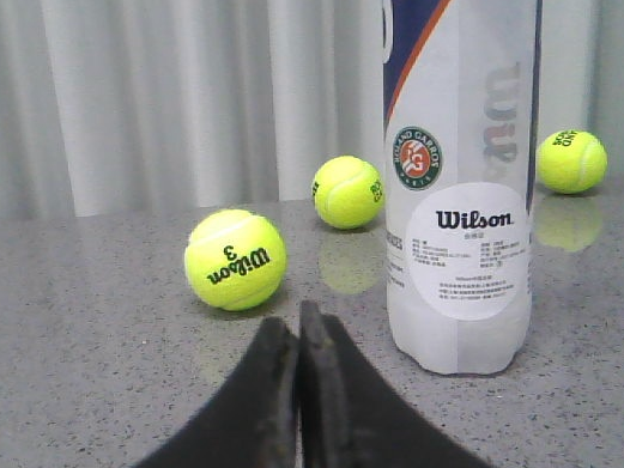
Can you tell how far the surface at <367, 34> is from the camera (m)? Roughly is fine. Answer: 0.63
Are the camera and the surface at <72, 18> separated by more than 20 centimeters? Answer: yes
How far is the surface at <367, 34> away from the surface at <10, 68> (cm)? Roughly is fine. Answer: 38
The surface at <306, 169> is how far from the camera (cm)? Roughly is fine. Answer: 67
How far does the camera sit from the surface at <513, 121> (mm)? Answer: 264
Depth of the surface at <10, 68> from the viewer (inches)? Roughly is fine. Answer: 24
